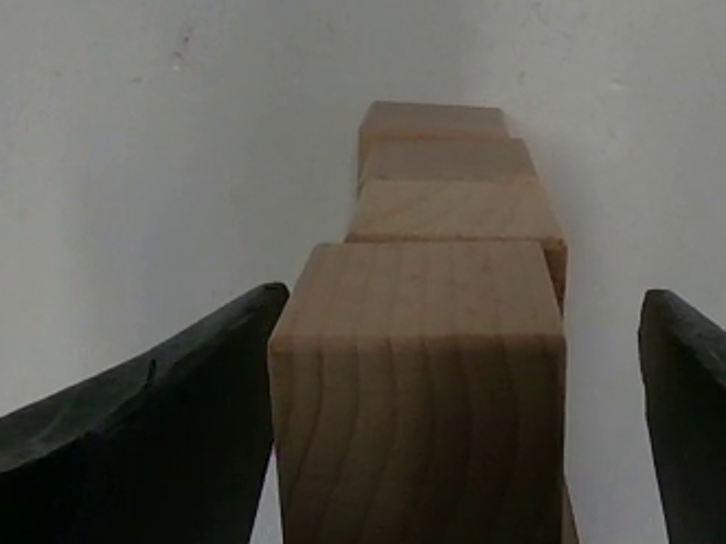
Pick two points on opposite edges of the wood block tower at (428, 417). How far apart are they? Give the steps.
True size ~ 2.9 cm
Opposite edges: (276, 428), (562, 408)
Size in the image = sqrt((562 - 276)**2 + (428 - 408)**2) = 287 px
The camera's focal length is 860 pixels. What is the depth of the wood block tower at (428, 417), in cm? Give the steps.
Depth = focal length * true size / size in the image = 860 * 2.9 / 287 = 8.7 cm
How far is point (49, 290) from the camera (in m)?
0.207
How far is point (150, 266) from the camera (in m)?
0.206
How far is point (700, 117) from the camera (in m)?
0.201
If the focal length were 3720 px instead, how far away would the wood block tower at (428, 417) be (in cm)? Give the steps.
Depth = focal length * true size / size in the image = 3720 * 2.9 / 287 = 37.6 cm
